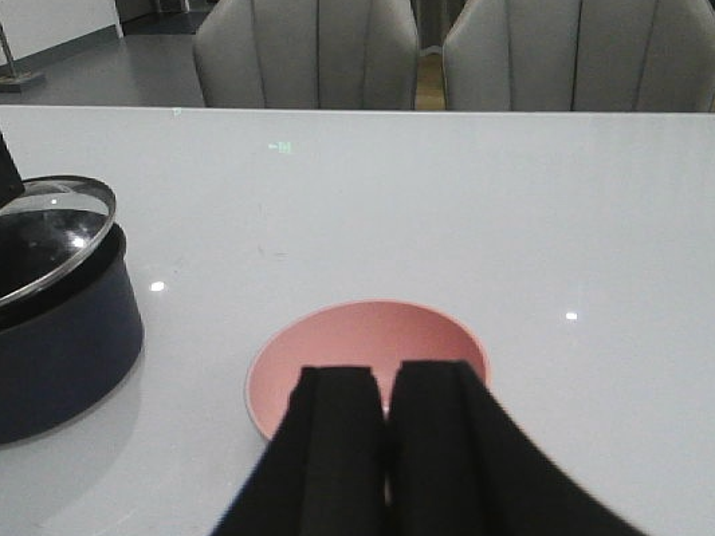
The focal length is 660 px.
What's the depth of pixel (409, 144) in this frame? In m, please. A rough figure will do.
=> About 0.81 m.
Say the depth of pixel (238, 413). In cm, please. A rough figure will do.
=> About 44 cm.
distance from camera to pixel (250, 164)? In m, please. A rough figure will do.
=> About 0.80 m.
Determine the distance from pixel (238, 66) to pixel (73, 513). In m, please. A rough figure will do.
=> About 1.12 m.
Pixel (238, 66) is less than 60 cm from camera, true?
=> No.
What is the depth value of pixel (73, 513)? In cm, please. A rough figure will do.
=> About 38 cm.
